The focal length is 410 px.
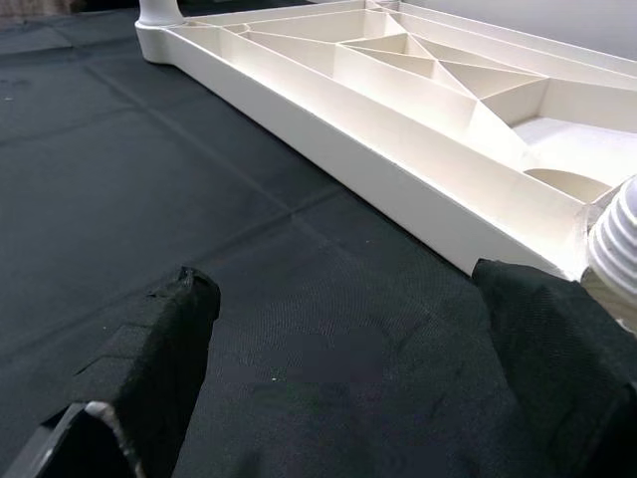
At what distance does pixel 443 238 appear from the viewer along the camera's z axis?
0.201 meters

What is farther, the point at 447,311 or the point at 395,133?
the point at 395,133

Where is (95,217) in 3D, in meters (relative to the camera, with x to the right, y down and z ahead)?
(-0.121, -0.013, 0.217)

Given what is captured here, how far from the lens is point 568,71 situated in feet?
1.252

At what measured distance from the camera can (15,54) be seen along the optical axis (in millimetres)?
405

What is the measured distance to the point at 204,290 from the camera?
0.093 metres

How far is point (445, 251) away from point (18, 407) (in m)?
0.184

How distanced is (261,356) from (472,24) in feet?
1.581

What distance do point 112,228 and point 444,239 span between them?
170 millimetres

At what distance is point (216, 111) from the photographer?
0.324m

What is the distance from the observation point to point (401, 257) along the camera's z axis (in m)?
0.203

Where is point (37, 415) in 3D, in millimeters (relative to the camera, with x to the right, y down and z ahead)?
(-95, 58, 136)

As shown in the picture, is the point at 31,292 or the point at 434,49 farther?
the point at 434,49

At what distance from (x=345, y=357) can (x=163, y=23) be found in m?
0.391

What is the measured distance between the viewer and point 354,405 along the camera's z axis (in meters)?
0.144

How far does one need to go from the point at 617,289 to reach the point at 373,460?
9.7cm

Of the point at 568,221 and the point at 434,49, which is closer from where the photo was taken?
the point at 568,221

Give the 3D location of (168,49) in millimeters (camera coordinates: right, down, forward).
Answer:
(-150, -189, 397)

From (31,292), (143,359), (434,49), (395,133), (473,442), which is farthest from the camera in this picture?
(434,49)

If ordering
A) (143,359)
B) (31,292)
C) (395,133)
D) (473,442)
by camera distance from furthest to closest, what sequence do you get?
1. (395,133)
2. (31,292)
3. (473,442)
4. (143,359)

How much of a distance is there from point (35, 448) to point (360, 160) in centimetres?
19.9

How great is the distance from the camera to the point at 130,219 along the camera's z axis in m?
0.217

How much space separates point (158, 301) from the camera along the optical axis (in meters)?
0.080
